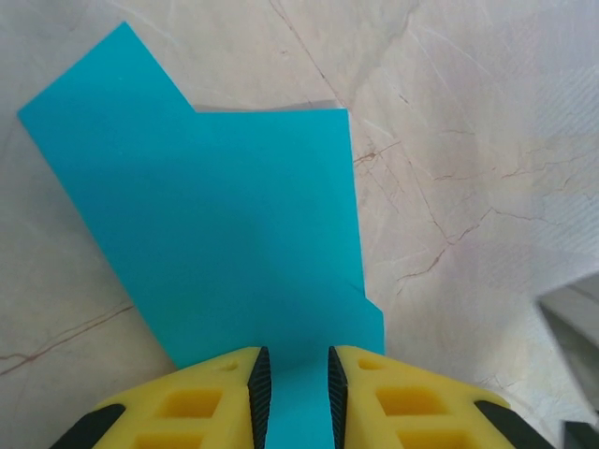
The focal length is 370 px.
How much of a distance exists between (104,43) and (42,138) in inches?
0.81

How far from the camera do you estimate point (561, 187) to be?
21.3 centimetres

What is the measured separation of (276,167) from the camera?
0.294 feet

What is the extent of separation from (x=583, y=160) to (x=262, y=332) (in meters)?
0.249

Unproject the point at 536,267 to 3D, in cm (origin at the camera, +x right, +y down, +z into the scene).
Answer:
(13.5, 2.4, 20.3)

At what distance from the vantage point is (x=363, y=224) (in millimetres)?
113

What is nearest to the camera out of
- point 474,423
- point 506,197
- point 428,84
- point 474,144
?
point 474,423

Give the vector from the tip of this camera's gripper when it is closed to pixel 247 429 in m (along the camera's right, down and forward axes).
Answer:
(-0.010, 0.004, -0.023)

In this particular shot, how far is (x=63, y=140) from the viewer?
6.3 centimetres

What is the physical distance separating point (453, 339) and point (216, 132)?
132 millimetres

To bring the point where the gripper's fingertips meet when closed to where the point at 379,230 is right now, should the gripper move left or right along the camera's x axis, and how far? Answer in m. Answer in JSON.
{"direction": "right", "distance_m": 0.027}

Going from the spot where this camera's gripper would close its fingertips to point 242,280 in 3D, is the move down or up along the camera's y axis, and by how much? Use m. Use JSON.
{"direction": "up", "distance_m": 0.022}

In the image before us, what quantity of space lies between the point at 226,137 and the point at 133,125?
19 millimetres

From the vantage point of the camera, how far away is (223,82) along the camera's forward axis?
0.081 m

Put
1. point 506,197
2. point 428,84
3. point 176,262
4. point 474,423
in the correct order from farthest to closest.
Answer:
point 506,197
point 428,84
point 176,262
point 474,423

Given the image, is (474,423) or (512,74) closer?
(474,423)

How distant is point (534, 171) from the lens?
188 millimetres

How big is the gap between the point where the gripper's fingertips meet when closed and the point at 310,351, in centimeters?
1.0

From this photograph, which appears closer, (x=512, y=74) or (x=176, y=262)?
(x=176, y=262)

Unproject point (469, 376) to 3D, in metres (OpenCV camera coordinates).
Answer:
(0.080, 0.069, 0.167)

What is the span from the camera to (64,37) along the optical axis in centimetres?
6.2

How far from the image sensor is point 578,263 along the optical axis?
9.77 inches

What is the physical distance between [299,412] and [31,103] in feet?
0.313

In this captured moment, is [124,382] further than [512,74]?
No

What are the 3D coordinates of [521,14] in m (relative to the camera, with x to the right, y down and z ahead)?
(0.101, -0.094, 0.162)

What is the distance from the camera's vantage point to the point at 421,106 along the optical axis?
0.409 ft
